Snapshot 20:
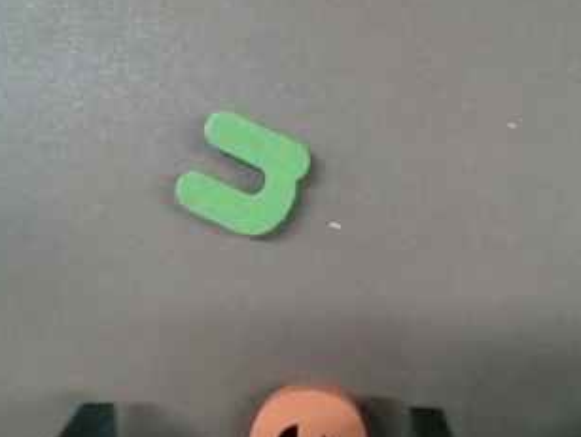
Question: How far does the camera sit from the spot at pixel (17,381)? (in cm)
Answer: 16.8

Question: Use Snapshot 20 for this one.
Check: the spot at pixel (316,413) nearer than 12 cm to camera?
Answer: nope

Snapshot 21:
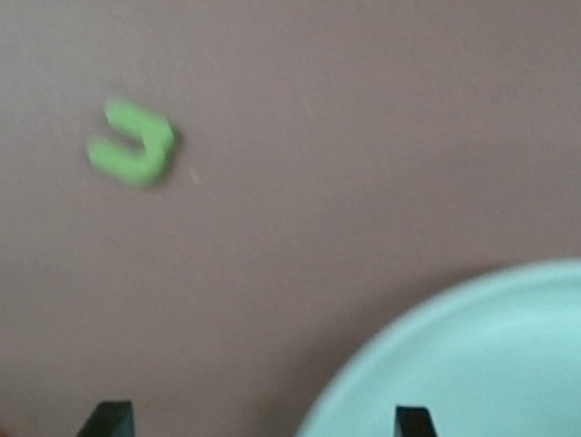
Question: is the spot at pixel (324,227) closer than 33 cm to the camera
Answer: yep

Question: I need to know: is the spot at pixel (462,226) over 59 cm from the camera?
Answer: nope

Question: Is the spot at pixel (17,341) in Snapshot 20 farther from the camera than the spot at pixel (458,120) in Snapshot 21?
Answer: nope

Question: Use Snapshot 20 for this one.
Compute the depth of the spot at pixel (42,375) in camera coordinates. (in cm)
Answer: 16.8

